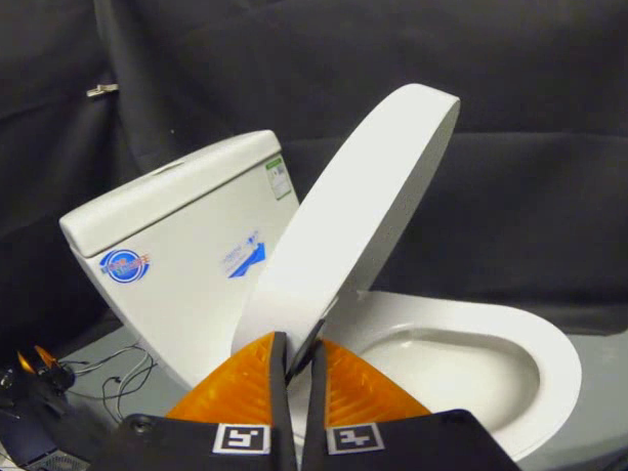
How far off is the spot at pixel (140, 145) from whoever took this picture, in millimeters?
1016

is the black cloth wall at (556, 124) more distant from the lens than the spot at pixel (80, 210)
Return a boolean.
true

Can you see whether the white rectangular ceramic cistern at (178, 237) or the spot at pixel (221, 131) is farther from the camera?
spot at pixel (221, 131)

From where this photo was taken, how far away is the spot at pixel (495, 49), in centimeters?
44.4

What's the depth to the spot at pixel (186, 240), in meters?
0.377

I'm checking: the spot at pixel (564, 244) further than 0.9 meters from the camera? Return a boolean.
false

